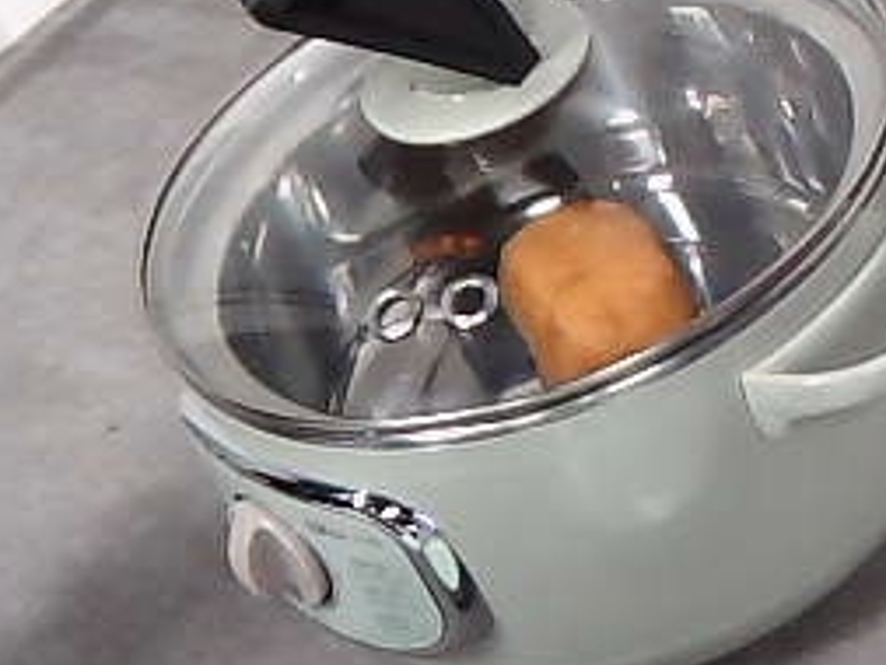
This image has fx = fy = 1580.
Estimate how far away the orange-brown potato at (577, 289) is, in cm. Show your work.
Real span ≈ 5.3 cm
Opposite edges: (513, 321), (660, 248)
Apparent span = √((660 - 513)² + (321 - 248)²) = 164 px
Depth = focal length · real span / apparent span = 1580 · 5.3 / 164 = 51.1 cm
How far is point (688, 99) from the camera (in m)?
0.538
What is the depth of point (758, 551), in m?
0.452
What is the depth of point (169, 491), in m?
0.635
